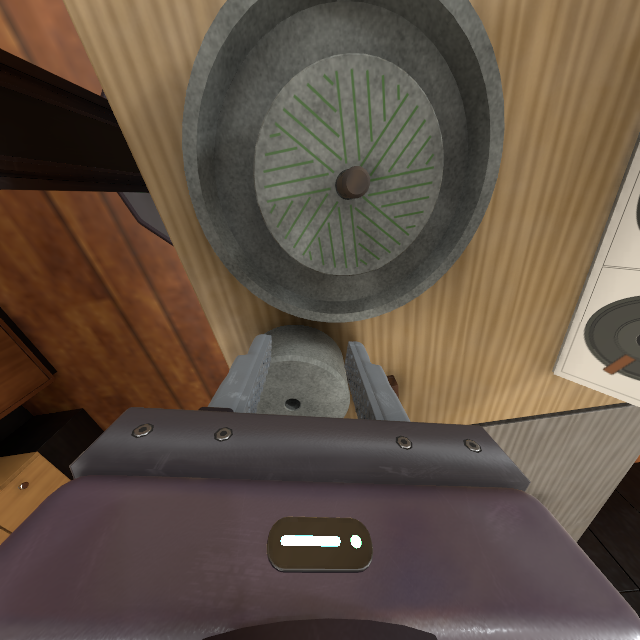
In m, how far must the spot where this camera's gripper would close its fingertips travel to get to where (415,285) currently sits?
0.134

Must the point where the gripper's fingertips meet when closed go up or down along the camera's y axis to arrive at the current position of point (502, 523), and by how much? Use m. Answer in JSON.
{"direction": "down", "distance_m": 0.021}

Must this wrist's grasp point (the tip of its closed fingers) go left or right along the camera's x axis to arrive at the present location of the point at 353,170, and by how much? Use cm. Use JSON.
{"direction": "right", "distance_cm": 2.6}

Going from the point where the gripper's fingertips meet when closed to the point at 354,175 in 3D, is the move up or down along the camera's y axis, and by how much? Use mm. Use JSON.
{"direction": "up", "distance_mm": 101}

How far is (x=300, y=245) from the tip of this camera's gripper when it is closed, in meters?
0.081

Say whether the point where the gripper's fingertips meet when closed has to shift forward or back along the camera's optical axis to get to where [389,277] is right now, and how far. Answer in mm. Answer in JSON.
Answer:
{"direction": "forward", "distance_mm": 79}

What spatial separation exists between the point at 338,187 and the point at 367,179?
1.12 inches

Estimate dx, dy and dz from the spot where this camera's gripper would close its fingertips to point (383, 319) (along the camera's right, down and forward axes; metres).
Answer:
(0.087, -0.022, 0.135)

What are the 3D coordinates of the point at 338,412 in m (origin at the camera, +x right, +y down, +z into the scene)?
(0.021, 0.106, 0.272)

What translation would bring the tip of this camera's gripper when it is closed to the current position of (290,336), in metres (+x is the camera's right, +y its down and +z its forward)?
(-0.026, -0.002, 0.108)

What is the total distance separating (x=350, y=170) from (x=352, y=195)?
1.2cm

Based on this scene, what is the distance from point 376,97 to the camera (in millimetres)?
143

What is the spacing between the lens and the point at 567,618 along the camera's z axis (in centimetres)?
3.8

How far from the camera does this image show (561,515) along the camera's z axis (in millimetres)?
547

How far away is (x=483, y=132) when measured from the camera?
179 millimetres

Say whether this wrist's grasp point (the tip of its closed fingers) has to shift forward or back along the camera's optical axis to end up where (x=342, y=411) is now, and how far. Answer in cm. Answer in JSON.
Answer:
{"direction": "forward", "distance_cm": 11.0}

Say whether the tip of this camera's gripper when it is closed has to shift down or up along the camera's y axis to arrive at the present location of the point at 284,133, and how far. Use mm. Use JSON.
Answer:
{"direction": "up", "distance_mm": 139}

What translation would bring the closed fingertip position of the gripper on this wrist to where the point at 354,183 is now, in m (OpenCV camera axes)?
(0.027, -0.098, -0.030)

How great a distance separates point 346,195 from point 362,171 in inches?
0.59

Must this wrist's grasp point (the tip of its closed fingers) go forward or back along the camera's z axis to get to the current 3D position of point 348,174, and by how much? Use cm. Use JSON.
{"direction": "back", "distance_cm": 3.2}
